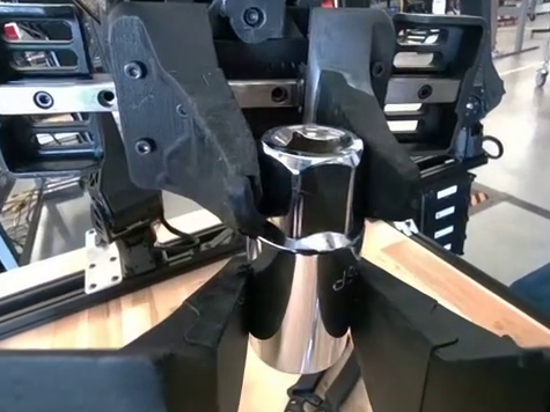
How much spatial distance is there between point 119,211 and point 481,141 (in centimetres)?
64.7

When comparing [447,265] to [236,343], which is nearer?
[236,343]

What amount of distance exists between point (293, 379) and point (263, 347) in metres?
0.304

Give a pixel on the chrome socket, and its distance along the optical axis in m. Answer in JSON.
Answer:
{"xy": [310, 248], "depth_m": 0.084}

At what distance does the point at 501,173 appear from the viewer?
2331mm

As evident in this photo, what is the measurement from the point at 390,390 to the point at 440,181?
0.665 metres

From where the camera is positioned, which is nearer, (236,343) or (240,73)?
(236,343)

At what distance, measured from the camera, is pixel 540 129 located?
284.4cm

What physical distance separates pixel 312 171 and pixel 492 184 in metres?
2.497

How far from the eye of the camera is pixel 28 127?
0.438ft

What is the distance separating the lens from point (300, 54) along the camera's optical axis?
0.140 meters

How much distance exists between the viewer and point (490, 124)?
3.074 m

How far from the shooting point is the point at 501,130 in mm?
2936

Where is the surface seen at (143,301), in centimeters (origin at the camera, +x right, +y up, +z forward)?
(-18.1, -13.1, 51.0)

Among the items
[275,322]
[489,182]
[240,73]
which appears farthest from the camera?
[489,182]

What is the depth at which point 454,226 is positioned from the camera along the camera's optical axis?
0.729 metres

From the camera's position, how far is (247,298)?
0.281 ft

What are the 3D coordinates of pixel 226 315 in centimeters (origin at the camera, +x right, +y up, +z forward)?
(-0.9, -2.0, 6.8)
